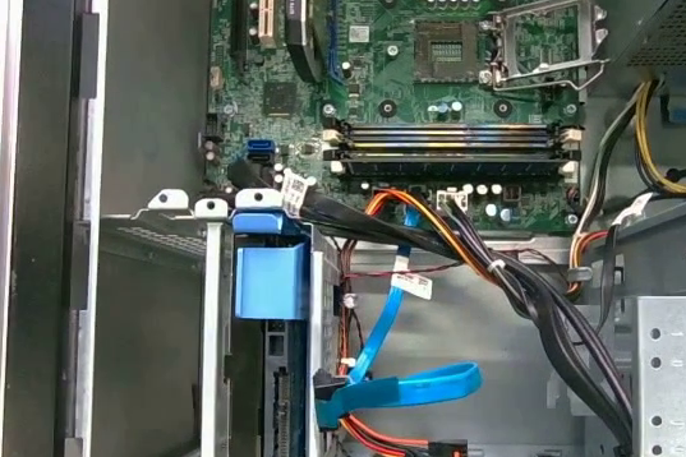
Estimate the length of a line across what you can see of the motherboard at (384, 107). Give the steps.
Physical size: about 24.3 cm
Endpoints: (208, 107), (580, 107)
Size in the image = 580 - 208 = 372 px
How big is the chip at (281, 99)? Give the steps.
Physical size: about 2.2 cm
Endpoints: (263, 99), (297, 99)
Size in the image = 297 - 263 = 34 px
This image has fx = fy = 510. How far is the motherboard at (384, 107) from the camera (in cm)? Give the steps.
Depth = focal length * physical size / size in the image = 510 * 24.3 / 372 = 33.3 cm
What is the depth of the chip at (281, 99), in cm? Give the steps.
Depth = focal length * physical size / size in the image = 510 * 2.2 / 34 = 33.0 cm
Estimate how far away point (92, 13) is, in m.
0.181
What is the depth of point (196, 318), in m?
0.333
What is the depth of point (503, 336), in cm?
33.9
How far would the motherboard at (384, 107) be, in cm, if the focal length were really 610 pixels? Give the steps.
Depth = focal length * physical size / size in the image = 610 * 24.3 / 372 = 39.8 cm
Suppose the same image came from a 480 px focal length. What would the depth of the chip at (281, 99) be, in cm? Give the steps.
Depth = focal length * physical size / size in the image = 480 * 2.2 / 34 = 31.1 cm
